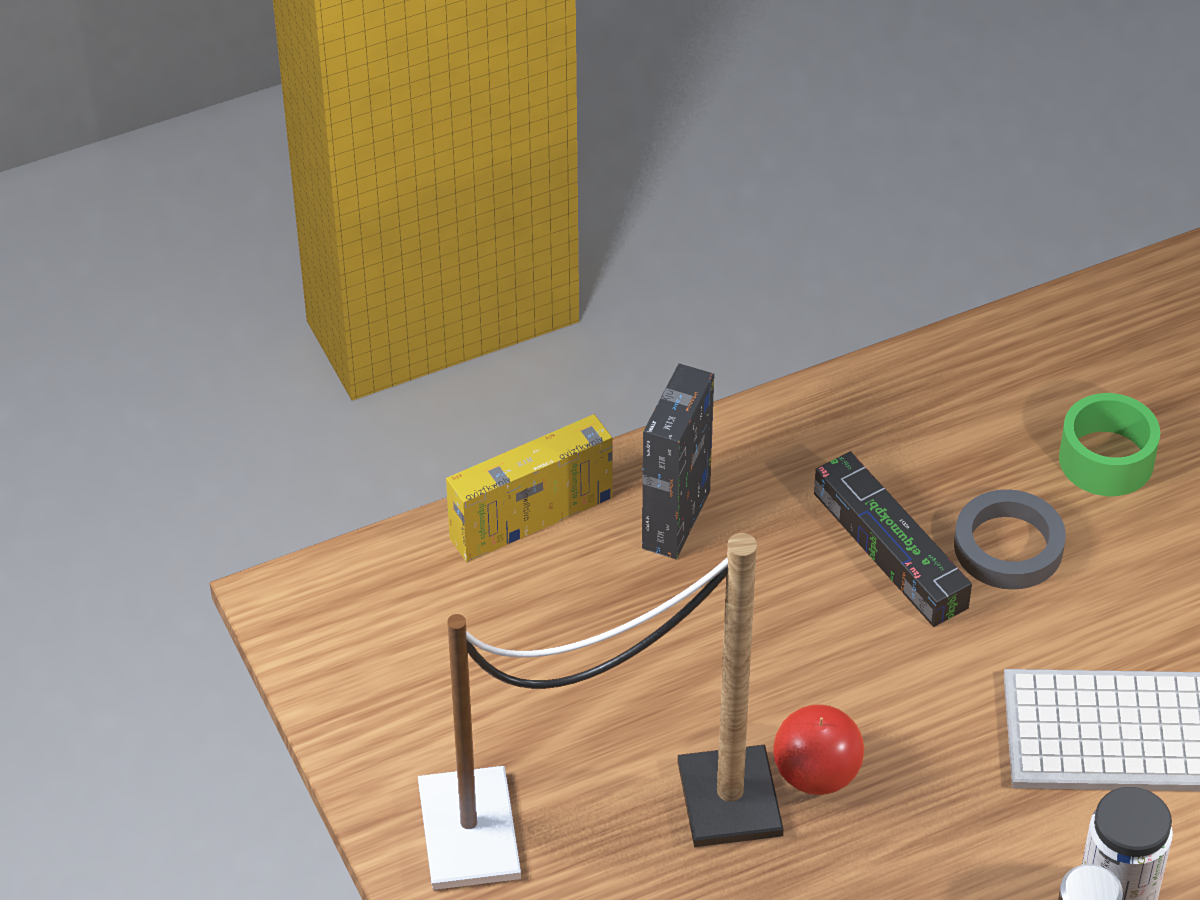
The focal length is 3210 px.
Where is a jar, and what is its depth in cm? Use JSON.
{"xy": [1131, 840], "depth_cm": 276.7}
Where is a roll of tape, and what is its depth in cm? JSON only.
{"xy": [1003, 569], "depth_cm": 310.6}
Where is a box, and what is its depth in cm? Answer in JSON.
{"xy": [677, 460], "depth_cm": 303.3}
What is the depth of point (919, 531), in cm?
311.6
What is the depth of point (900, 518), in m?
3.127
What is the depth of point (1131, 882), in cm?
279.7
